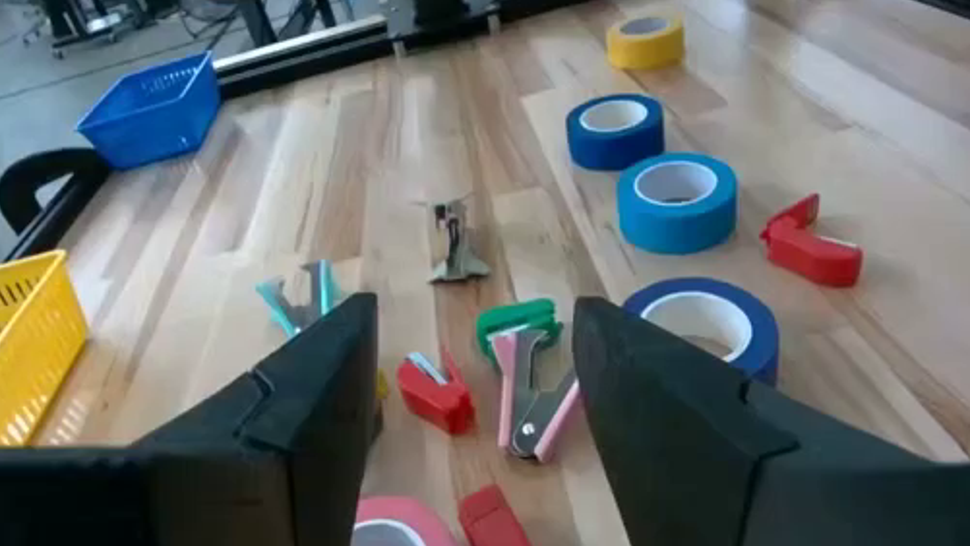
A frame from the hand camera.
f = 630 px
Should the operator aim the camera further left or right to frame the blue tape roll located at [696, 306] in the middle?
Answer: right
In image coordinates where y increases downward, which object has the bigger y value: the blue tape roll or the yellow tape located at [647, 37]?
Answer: the blue tape roll
